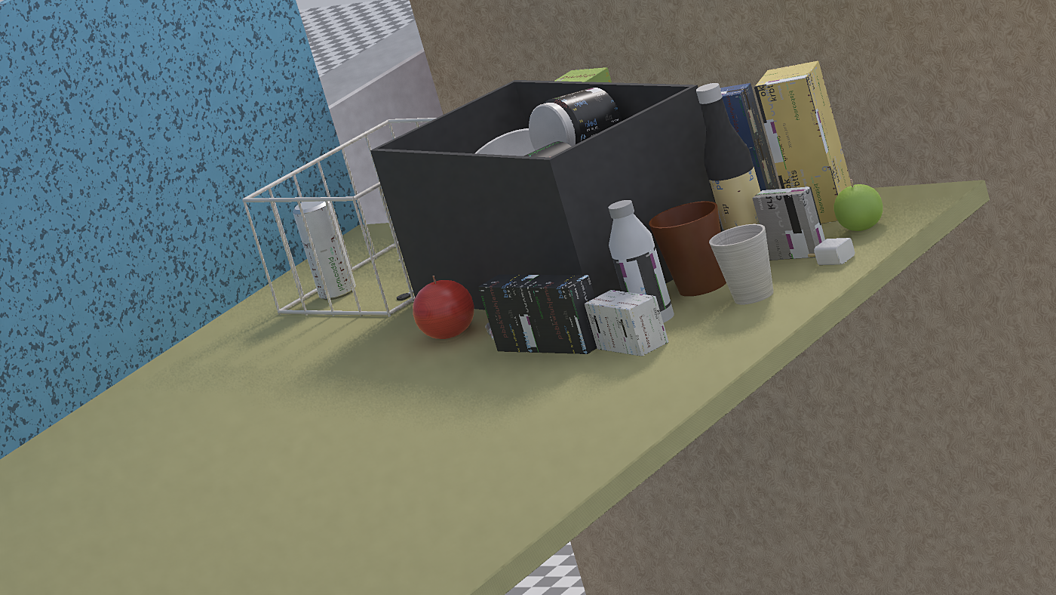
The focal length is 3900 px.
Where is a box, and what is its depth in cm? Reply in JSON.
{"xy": [539, 312], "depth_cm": 485.3}
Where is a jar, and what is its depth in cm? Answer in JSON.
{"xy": [572, 118], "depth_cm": 508.0}
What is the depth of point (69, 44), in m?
5.232
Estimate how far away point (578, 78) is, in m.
5.283
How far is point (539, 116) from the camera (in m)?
5.105
